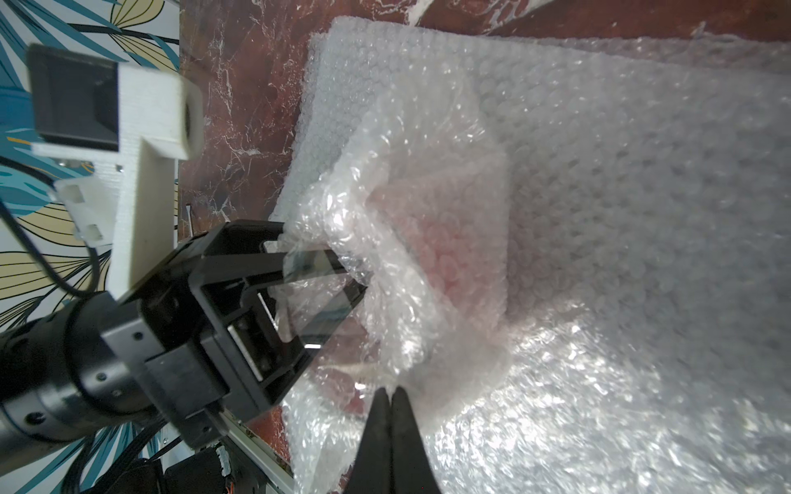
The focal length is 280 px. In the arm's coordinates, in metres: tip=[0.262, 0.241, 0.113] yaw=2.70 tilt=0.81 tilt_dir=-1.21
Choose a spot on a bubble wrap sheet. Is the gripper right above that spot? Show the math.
Bubble wrap sheet: pixel (641, 398)
Going straight down, the gripper lands at: (483, 341)
Gap right in the image ≈ 0.071 m
Gap up in the image ≈ -0.014 m
Image right, in the arm's axes = (cos(yaw), sin(yaw)) = (cos(2.70), sin(2.70)) = (-0.904, 0.427)
Image up, in the arm's axes = (-sin(yaw), cos(yaw)) = (-0.427, -0.904)
Move = gap right · image right + gap up · image up = 0.071 · (-0.904, 0.427) + (-0.014) · (-0.427, -0.904) = (-0.058, 0.043) m
New position = tip + move = (0.262, 0.241) + (-0.058, 0.043) = (0.204, 0.284) m
Length of the move = √((-0.058)² + 0.043²) = 0.072 m
Lined up (within 0.02 m)? 0.072 ≥ 0.02, so no
